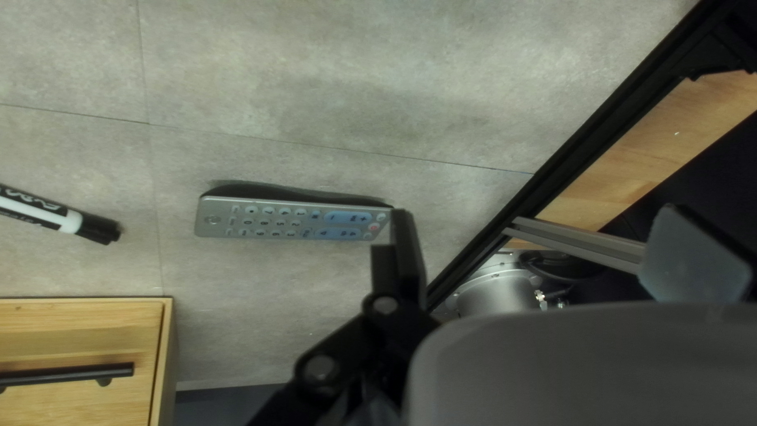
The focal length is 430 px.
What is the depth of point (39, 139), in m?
0.257
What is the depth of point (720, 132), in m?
0.364
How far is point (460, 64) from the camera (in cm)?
26.1
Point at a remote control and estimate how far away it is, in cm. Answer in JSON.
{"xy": [245, 210], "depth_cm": 30.3}
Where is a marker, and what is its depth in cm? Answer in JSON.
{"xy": [25, 207], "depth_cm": 28.3}
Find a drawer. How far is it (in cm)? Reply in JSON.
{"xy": [61, 333], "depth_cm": 38.9}
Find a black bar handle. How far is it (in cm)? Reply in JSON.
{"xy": [103, 372], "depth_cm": 35.9}
